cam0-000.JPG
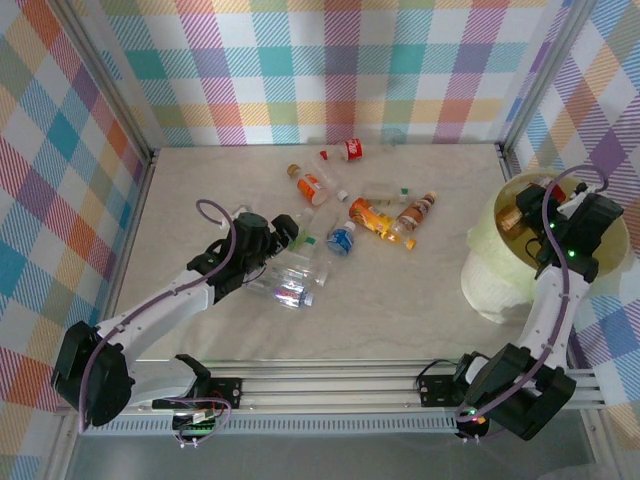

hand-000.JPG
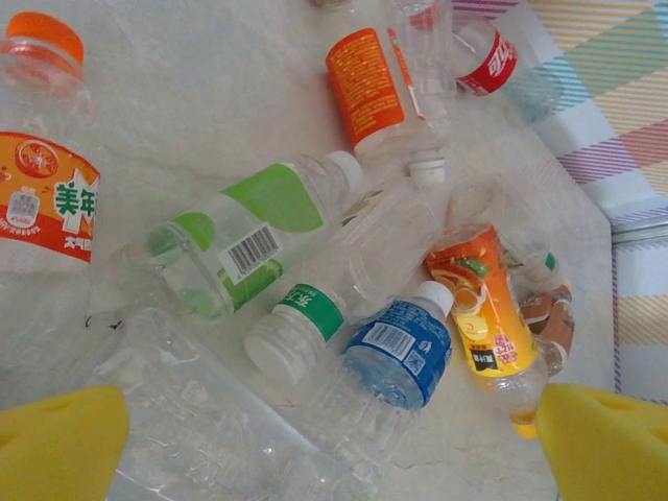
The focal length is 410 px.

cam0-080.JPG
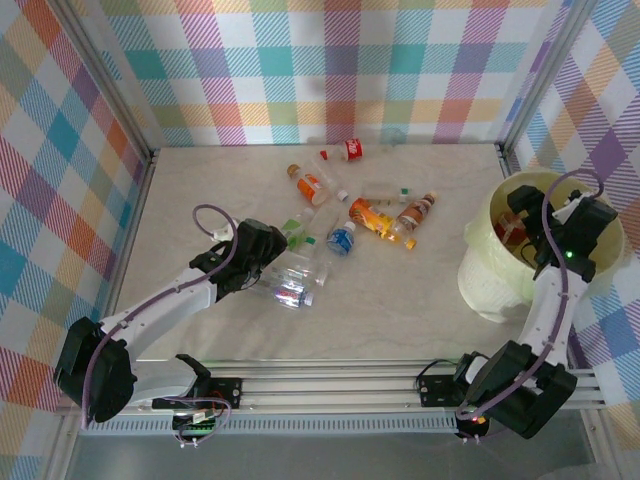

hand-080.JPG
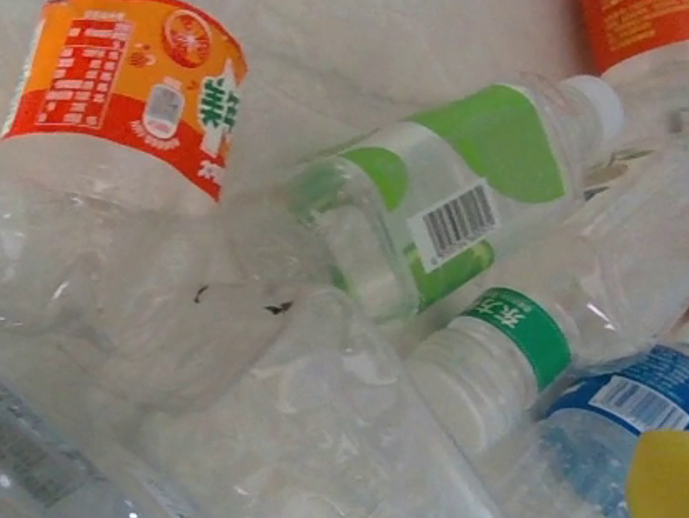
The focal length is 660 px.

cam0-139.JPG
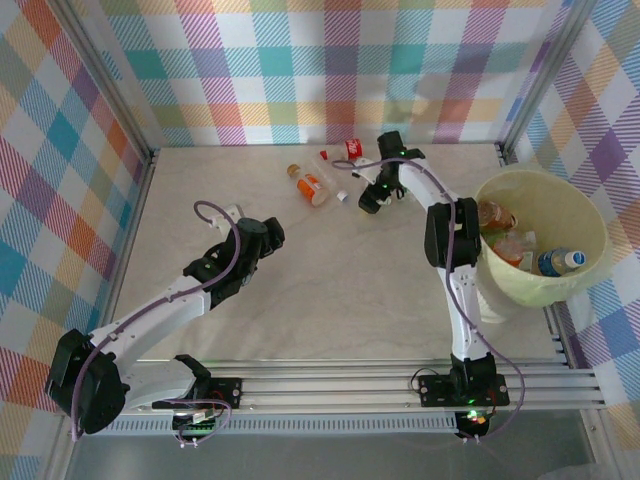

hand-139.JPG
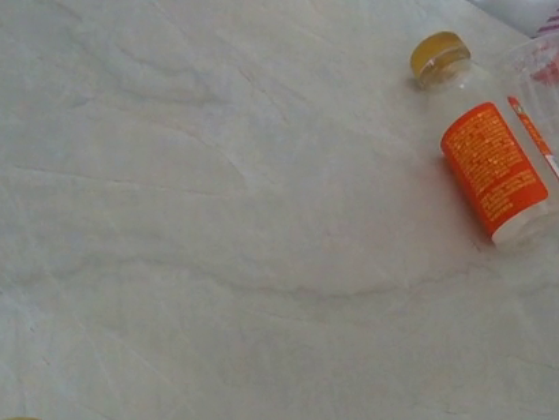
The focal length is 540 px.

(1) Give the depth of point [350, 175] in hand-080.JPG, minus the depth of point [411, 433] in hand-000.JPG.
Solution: -14.6 cm
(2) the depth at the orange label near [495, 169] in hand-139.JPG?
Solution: 32.2 cm
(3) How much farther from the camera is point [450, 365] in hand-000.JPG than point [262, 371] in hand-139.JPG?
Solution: 11.2 cm
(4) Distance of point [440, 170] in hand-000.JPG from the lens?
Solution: 36.7 cm
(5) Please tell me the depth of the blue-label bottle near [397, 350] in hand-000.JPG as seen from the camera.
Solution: 25.7 cm
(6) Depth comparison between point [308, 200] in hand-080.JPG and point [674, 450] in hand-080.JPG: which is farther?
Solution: point [308, 200] in hand-080.JPG
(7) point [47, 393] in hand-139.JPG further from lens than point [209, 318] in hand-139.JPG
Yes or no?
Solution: no
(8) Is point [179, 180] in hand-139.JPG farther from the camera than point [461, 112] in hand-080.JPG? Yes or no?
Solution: yes
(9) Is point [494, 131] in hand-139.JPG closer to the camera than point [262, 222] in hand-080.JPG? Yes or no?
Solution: no
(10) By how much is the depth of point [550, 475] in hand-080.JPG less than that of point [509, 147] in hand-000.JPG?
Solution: 23.5 cm
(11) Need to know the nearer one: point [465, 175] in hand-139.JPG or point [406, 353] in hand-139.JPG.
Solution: point [406, 353] in hand-139.JPG
